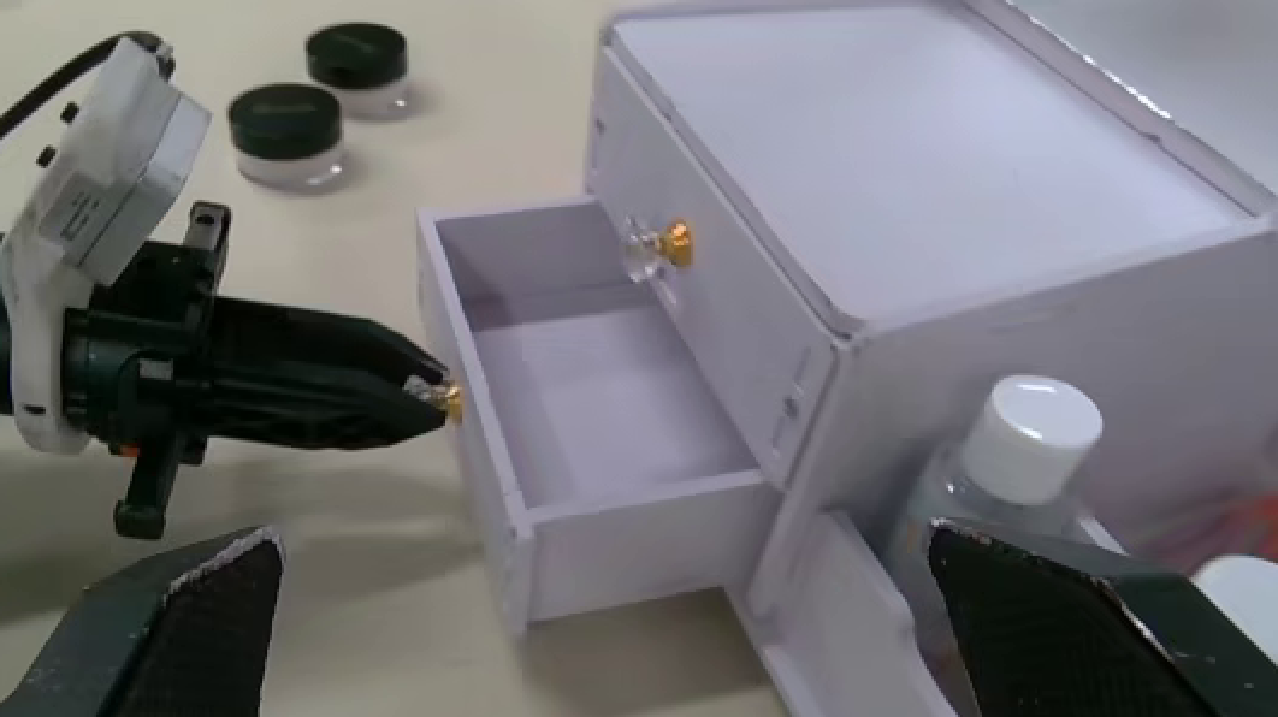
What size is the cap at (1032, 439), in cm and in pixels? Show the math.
True size ≈ 2.9 cm
Endpoints: (1002, 499), (1061, 383)
Size in pixels = √((1061 - 1002)² + (499 - 383)²) = 130 px
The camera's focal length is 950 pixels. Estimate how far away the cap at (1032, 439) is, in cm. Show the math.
Distance from the camera = focal length · true size / size in pixels = 950 · 2.9 / 130 = 21.2 cm
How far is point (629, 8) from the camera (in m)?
0.295
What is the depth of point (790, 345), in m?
0.230
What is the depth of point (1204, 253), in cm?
22.0
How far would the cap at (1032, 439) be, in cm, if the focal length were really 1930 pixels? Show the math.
Distance from the camera = focal length · true size / size in pixels = 1930 · 2.9 / 130 = 43.1 cm
